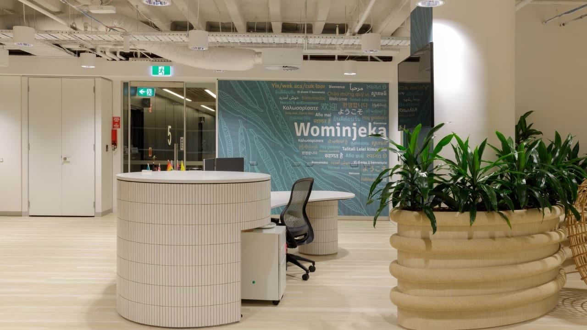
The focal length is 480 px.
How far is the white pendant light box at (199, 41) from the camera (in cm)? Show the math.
Edge pixels: (188, 40), (208, 40)
True span ≈ 25.0 cm
Apparent span = 208 − 188 = 20 px
Distance = focal length × true span ÷ apparent span = 480 × 25.0 ÷ 20 = 600.0 cm
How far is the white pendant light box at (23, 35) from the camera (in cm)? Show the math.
Edge pixels: (12, 36), (35, 36)
True span ≈ 27.5 cm
Apparent span = 35 − 12 = 23 px
Distance = focal length × true span ÷ apparent span = 480 × 27.5 ÷ 23 = 573.9 cm
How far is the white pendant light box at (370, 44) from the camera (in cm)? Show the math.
Edge pixels: (370, 32), (370, 53)
True span ≈ 26.7 cm
Apparent span = 53 − 32 = 21 px
Distance = focal length × true span ÷ apparent span = 480 × 26.7 ÷ 21 = 610.3 cm
